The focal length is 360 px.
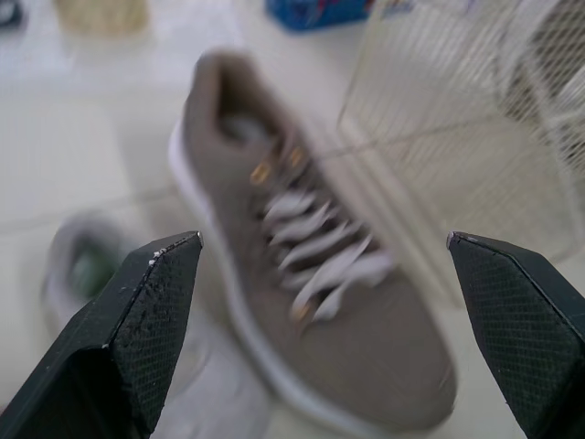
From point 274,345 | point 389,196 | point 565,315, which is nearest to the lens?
point 565,315

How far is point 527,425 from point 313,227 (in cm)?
15.9

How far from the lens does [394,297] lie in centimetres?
21.3

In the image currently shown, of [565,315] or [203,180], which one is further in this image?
[203,180]

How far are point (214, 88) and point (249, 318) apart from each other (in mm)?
147

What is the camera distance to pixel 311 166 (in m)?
0.240

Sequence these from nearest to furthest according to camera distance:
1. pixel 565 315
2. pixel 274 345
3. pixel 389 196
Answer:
pixel 565 315 → pixel 274 345 → pixel 389 196

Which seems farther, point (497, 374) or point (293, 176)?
point (293, 176)

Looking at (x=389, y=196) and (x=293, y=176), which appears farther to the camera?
(x=389, y=196)

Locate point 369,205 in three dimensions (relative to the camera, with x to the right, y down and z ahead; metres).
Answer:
(0.070, -0.012, 0.337)

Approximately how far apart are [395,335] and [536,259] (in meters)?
0.140

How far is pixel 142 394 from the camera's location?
64 millimetres

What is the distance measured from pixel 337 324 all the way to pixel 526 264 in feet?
0.450

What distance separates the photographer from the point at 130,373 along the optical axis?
61 millimetres

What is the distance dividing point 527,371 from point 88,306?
0.083 metres

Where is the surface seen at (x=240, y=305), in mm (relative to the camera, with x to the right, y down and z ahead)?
(-31, 50, 207)

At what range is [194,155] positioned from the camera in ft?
0.742

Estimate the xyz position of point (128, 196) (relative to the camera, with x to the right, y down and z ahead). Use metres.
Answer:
(-0.132, -0.018, 0.285)

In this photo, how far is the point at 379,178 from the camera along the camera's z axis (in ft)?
1.170

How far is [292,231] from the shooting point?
21.5cm

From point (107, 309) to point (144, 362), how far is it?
0.041 ft

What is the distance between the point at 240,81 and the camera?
24.3cm

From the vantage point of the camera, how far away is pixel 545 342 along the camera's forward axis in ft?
0.208
